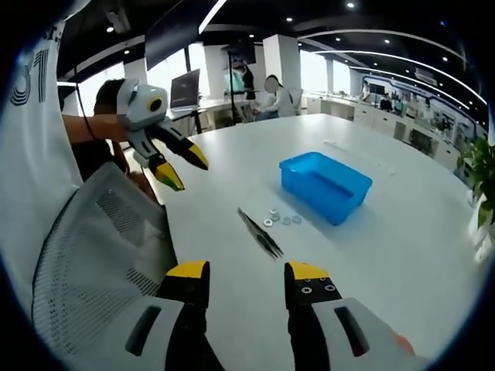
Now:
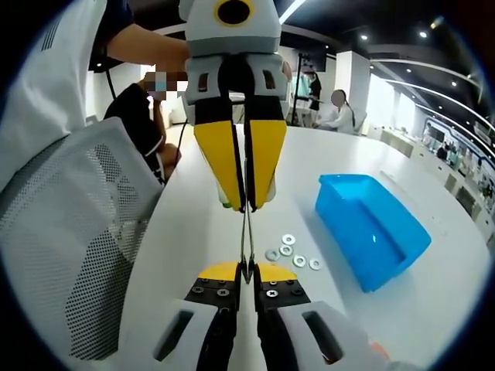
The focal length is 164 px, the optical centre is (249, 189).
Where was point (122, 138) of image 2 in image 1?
[120, 178]
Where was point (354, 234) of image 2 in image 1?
[314, 193]
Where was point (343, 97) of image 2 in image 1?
[275, 82]
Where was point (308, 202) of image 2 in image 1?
[276, 183]
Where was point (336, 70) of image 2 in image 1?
[265, 56]
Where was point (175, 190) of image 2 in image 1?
[175, 206]
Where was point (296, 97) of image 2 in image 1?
[232, 93]
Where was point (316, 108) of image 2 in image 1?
[253, 97]
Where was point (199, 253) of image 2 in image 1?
[222, 239]
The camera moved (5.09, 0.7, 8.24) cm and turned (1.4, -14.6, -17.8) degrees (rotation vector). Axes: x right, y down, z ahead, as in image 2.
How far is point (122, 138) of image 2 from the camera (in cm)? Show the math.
Same point in image 1: (120, 178)
Lens distortion: too large to triangulate
Depth by eye ~ 19.3 cm
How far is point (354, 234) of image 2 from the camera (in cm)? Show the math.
Same point in image 1: (314, 193)
Lens distortion: too large to triangulate
Depth by eye ~ 14.7 cm
